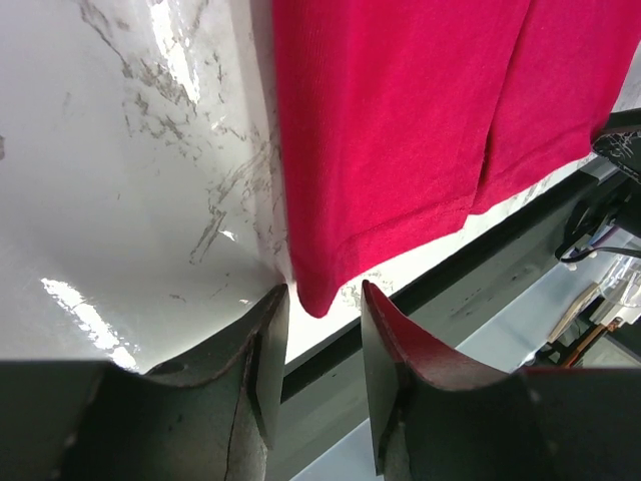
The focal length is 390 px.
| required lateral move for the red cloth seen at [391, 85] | Right. |
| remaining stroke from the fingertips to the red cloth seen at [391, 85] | 29 mm. |
